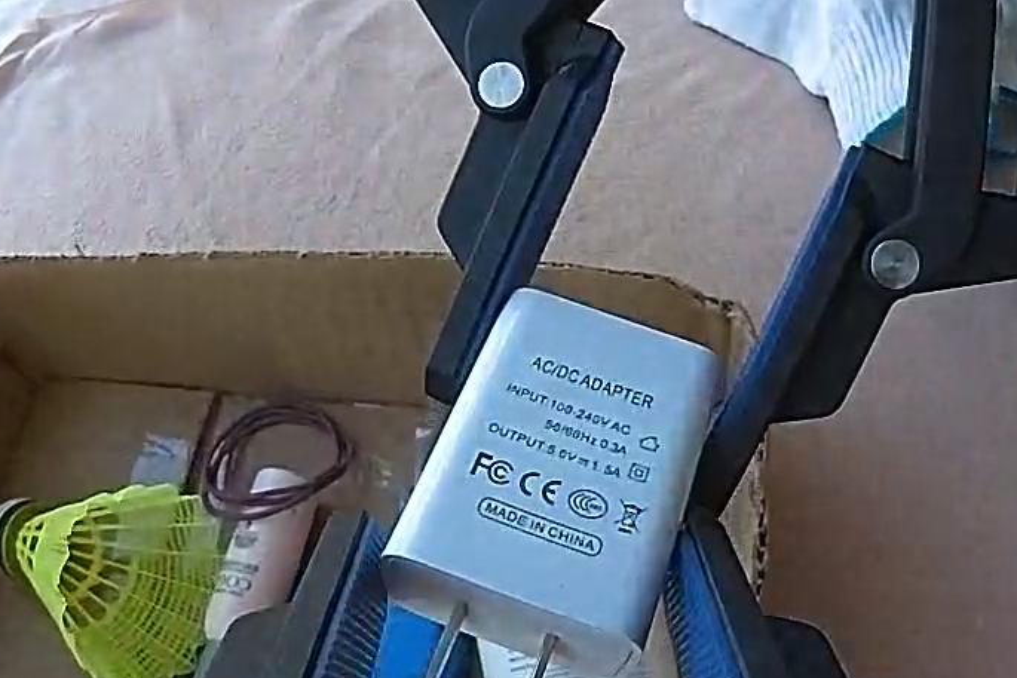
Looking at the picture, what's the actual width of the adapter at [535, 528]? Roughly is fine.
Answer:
Maybe 3 cm.
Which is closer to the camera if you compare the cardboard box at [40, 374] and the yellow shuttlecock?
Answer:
I'd say the yellow shuttlecock.
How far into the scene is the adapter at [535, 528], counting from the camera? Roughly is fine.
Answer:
Somewhere near 11 cm.
